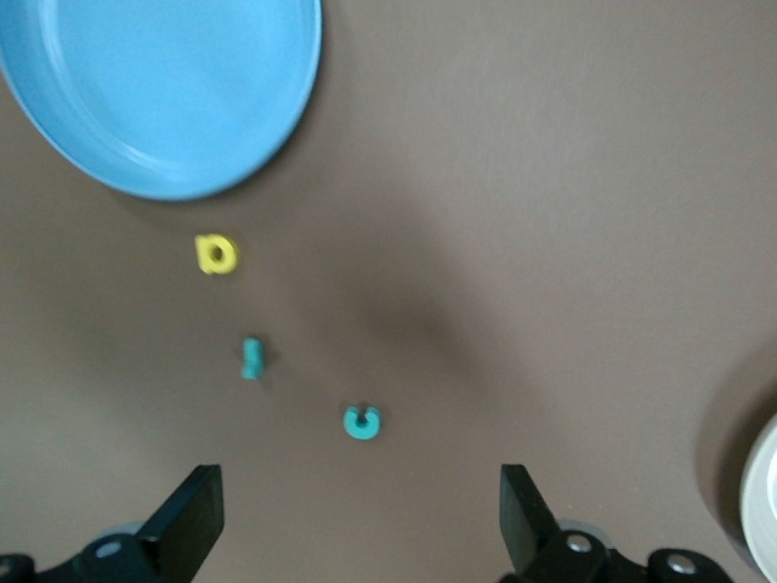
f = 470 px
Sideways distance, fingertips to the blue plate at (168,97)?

left: 131mm

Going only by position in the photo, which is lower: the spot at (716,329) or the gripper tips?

the gripper tips

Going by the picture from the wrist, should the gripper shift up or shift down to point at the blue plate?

up

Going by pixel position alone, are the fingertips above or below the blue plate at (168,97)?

below

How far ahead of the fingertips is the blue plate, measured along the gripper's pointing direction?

146mm

